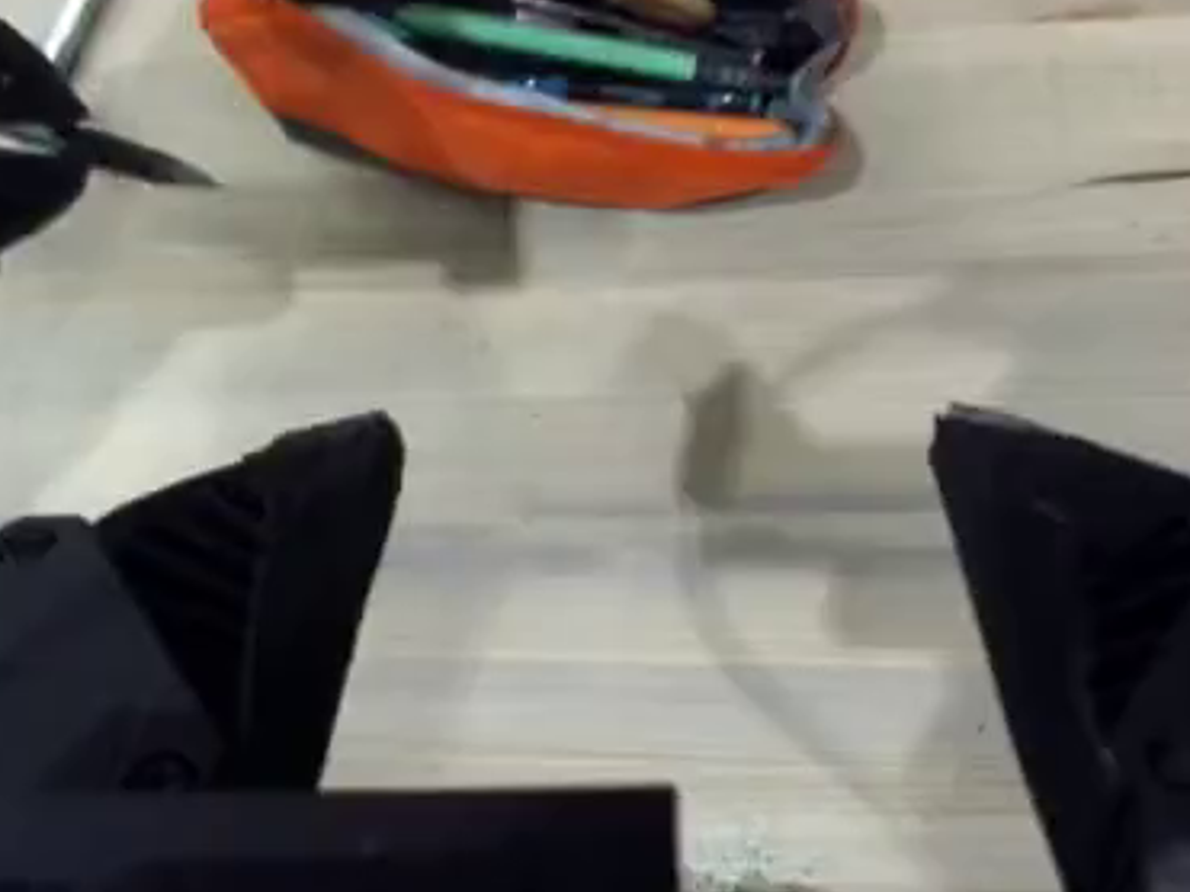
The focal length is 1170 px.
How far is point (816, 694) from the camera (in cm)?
44.1
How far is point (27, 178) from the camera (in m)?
0.342
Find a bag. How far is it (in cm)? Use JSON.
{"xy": [562, 43], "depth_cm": 41.8}
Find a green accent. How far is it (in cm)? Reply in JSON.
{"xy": [649, 59], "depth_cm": 41.5}
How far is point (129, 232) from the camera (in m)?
0.482
